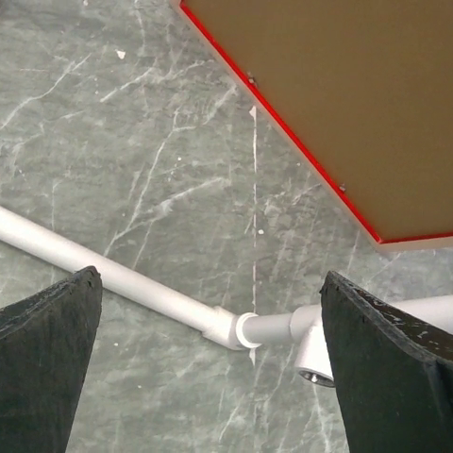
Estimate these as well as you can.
remaining stroke from the fingertips to the brown backing board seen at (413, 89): 25 centimetres
left or right from the fingertips to the brown backing board: right
